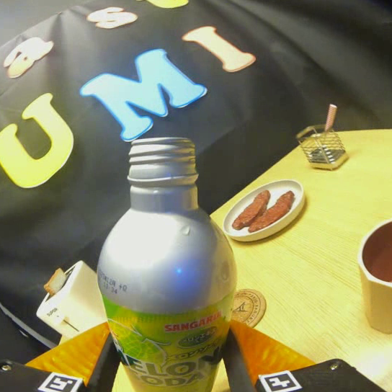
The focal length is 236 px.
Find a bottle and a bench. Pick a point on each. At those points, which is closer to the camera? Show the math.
Bottle: pixel (167, 277), depth ≈ 8.3 cm
Bench: pixel (352, 284), depth ≈ 22.5 cm
Depths: 8.3 < 22.5
Closer to the camera: bottle
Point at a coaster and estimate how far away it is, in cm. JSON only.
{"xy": [248, 307], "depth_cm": 31.7}
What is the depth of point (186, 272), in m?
0.08
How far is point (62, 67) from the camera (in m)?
0.57
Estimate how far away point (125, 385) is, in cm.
27.9
